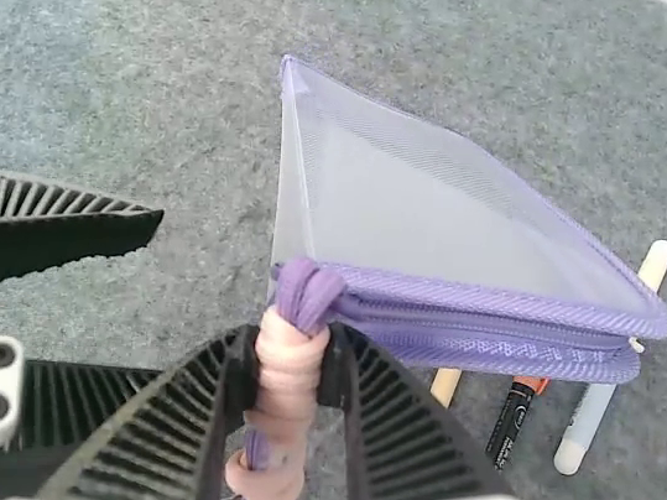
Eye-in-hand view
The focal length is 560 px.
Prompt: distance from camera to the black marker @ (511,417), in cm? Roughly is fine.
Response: around 28 centimetres

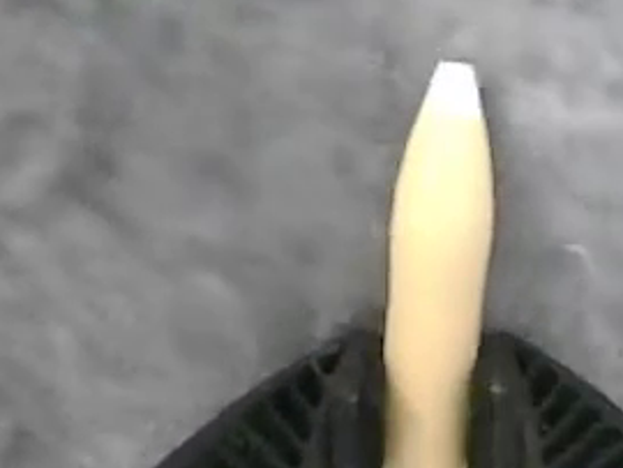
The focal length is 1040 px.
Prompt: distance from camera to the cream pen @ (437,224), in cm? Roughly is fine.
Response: around 11 centimetres

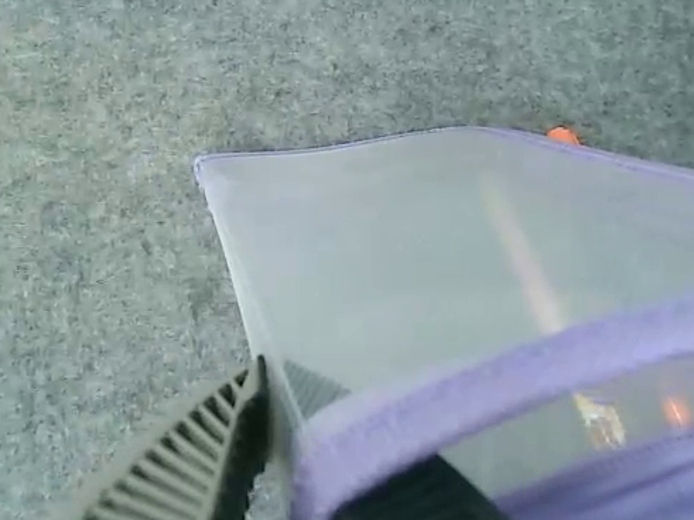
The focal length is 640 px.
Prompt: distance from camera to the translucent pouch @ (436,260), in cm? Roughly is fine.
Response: around 26 centimetres

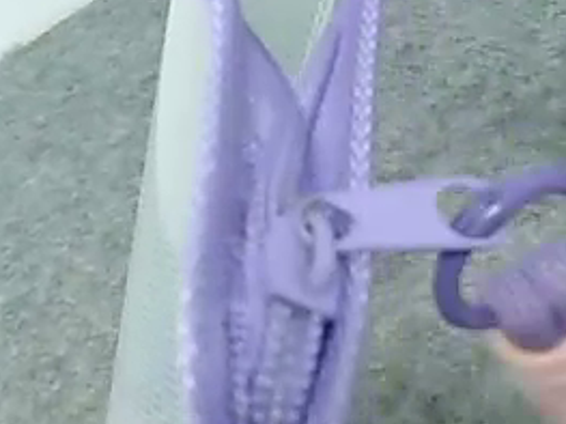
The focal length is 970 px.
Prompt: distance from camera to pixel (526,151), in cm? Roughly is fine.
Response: around 38 centimetres

